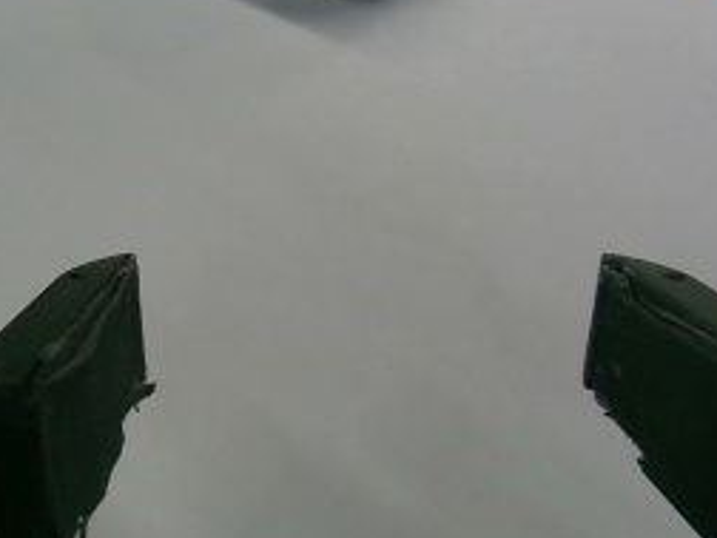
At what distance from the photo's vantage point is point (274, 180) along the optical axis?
0.227 metres

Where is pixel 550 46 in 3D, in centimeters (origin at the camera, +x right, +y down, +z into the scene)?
(8.7, -10.1, 28.6)

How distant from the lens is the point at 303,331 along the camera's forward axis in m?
0.193

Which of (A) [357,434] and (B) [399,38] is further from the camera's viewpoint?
(B) [399,38]

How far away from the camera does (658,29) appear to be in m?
0.301

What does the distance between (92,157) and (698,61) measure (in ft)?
0.878

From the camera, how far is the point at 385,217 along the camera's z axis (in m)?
0.221

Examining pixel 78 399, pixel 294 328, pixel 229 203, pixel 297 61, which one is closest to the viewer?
pixel 78 399

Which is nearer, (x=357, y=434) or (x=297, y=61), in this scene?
(x=357, y=434)

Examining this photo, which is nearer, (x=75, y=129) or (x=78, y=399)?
(x=78, y=399)

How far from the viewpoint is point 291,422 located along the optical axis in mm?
177

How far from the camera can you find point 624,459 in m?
0.182

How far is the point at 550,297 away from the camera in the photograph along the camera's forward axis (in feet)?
0.687

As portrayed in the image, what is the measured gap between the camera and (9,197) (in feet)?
0.694

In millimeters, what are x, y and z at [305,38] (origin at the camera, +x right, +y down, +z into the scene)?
(-24, -104, 276)

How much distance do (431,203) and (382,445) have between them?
3.59 inches

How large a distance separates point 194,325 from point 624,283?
13.4 cm

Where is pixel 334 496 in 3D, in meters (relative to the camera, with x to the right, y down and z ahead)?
(-0.007, 0.061, 0.167)

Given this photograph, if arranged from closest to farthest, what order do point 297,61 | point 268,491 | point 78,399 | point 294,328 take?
point 78,399 → point 268,491 → point 294,328 → point 297,61

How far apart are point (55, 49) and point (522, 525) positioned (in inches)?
10.08

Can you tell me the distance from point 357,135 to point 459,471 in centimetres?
13.2

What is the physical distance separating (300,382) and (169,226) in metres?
0.074

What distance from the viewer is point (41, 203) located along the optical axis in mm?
212
